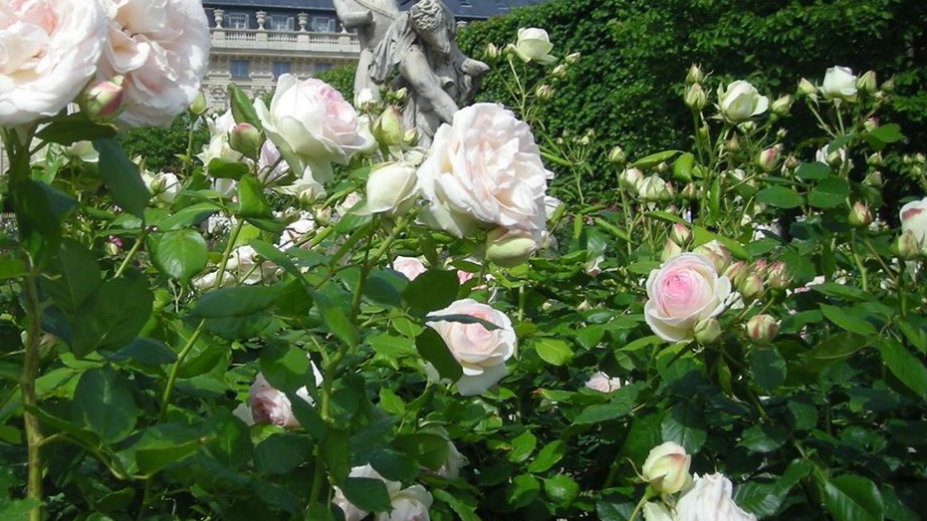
**What's the camera's distance to the blooming rose located at (x=15, y=39)? Tell me briefly.**
About 0.938 m from the camera.

